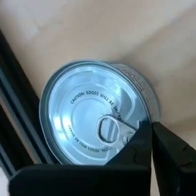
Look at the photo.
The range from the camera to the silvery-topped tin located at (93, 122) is 12 centimeters.
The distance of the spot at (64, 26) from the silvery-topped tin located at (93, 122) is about 7 centimeters.
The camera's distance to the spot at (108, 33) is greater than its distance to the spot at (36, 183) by 8 centimeters.
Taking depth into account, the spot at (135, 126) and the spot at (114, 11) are 7 centimeters apart.
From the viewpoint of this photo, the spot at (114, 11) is 11 centimeters away.
